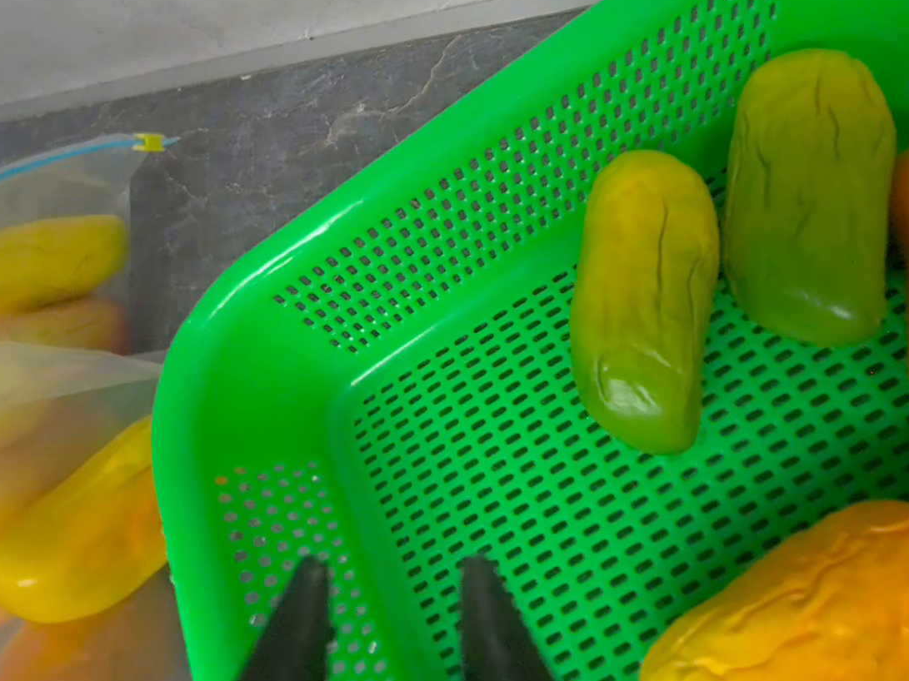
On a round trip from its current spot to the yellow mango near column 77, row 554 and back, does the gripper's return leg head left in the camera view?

no

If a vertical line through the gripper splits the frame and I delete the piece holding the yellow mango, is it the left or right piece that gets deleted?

left

